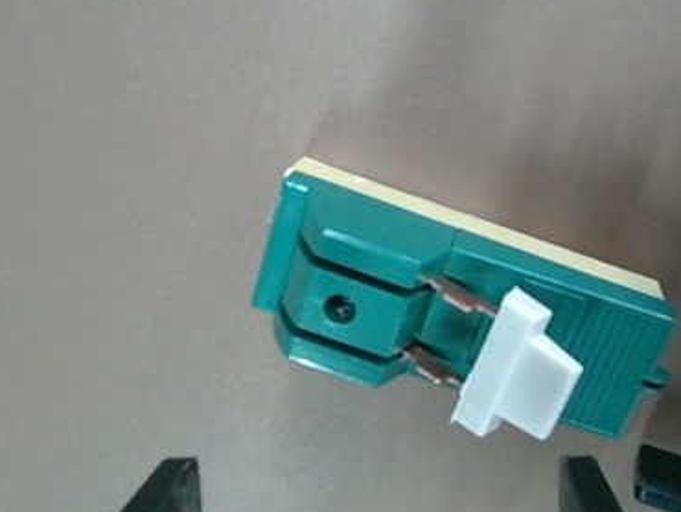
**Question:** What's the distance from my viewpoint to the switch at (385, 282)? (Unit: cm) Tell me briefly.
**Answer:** Approximately 18.6 centimetres.

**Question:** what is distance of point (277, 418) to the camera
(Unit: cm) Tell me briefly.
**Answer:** Approximately 26.1 centimetres.

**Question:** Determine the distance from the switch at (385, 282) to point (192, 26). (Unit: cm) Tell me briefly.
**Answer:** Just about 10.0 centimetres.

